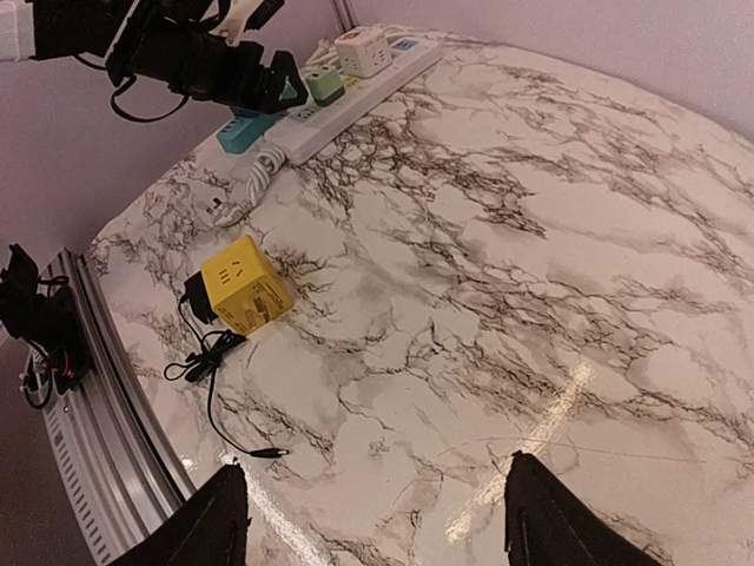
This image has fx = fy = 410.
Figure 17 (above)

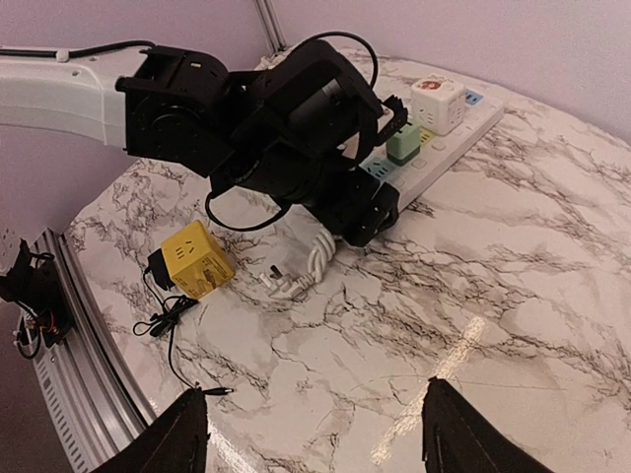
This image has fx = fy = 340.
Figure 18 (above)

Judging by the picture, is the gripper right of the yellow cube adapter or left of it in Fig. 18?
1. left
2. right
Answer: 2
